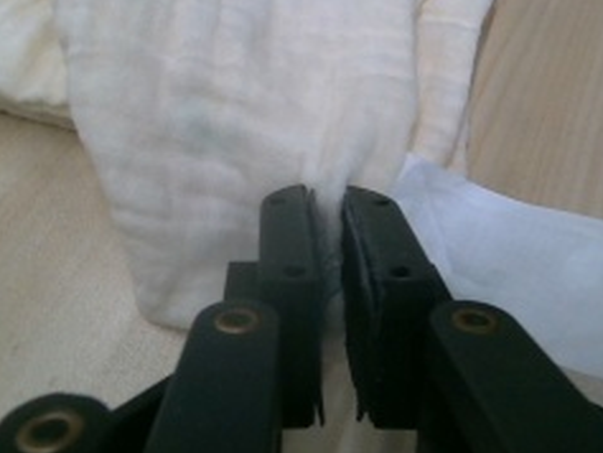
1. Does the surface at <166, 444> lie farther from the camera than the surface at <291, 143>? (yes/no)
no
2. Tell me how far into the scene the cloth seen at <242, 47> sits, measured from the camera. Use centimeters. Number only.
10.0
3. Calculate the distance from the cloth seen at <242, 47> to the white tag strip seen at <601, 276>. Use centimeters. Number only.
7.7
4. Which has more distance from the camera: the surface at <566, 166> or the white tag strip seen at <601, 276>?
surface at <566, 166>
